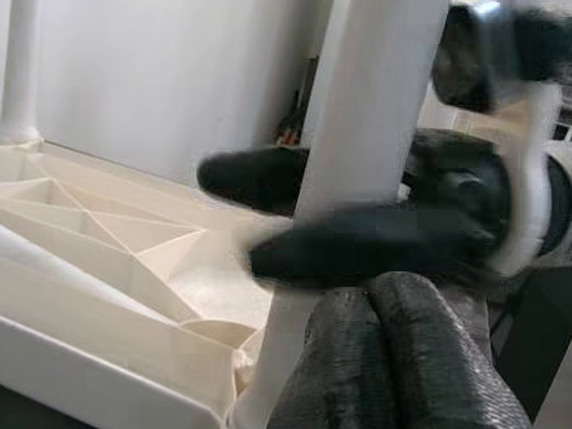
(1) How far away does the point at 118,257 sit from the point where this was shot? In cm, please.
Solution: Roughly 32.3 cm from the viewpoint.
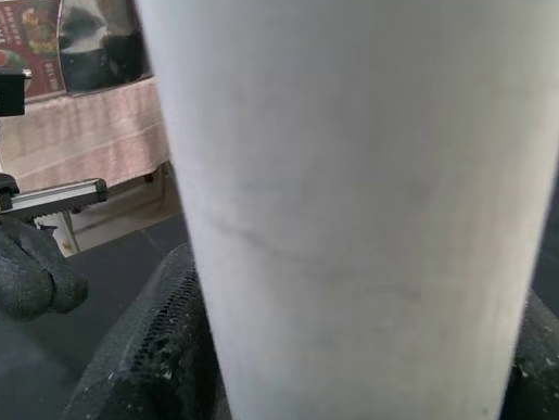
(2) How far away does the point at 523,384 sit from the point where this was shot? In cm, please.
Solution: Roughly 6.1 cm from the viewpoint.
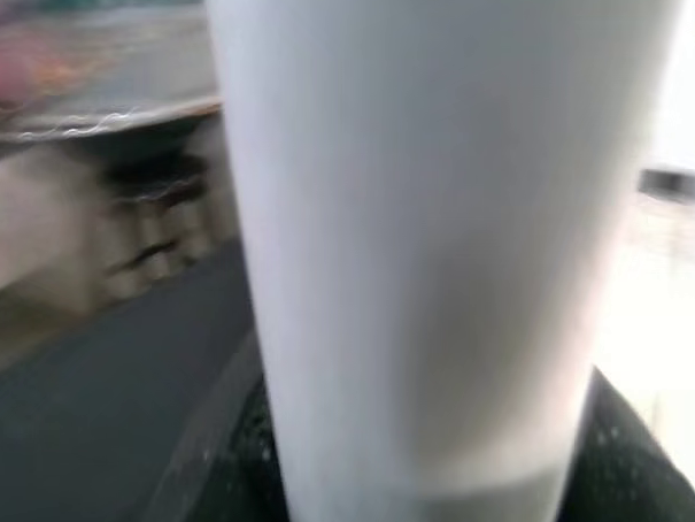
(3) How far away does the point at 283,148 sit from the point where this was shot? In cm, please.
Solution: Roughly 5.4 cm from the viewpoint.
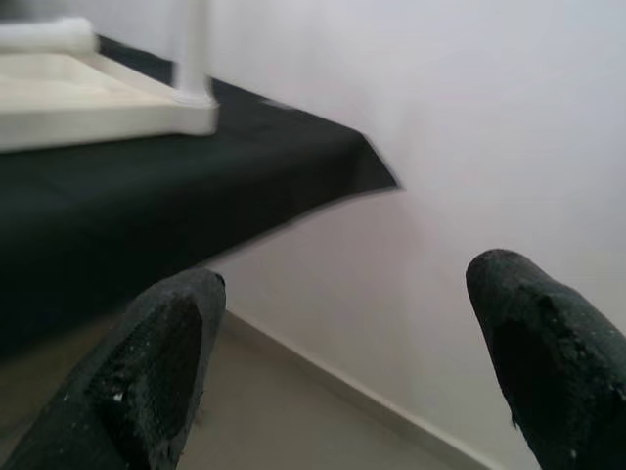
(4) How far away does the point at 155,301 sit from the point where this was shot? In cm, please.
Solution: Roughly 7.4 cm from the viewpoint.
